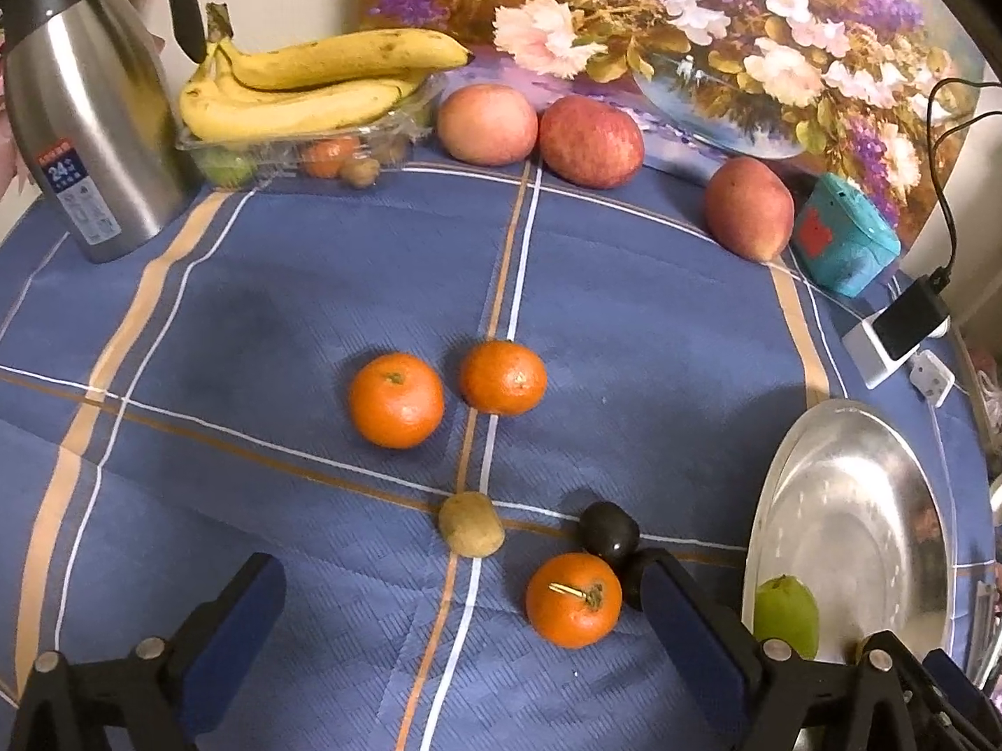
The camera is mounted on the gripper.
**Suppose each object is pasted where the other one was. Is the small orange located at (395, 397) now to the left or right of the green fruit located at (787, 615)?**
right

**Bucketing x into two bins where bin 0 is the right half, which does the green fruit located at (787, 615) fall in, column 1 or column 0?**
column 0

